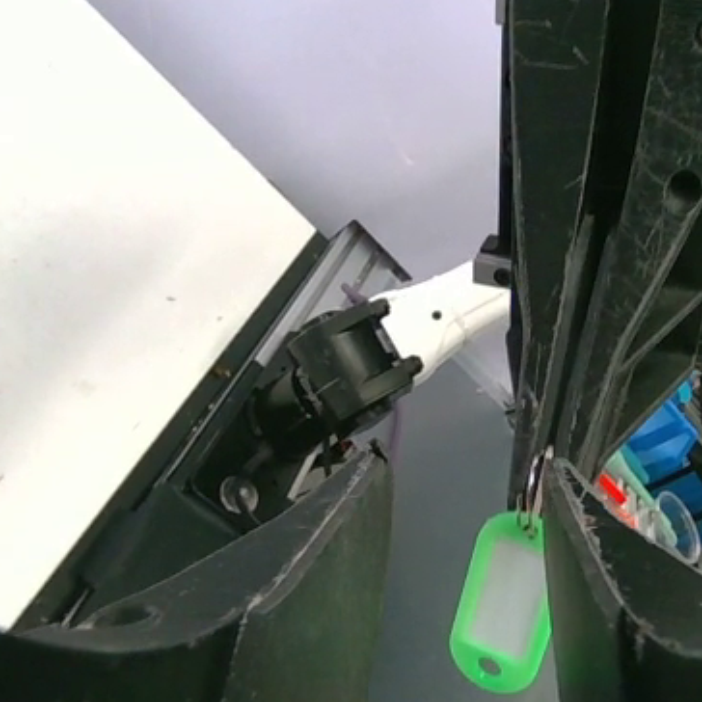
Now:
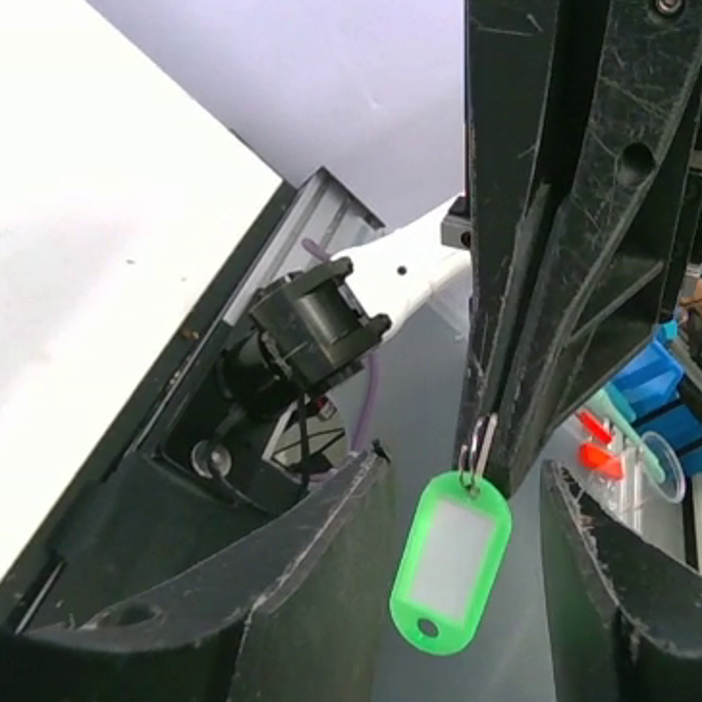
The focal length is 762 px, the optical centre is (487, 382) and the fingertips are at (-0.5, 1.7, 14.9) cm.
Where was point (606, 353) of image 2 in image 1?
[649, 385]
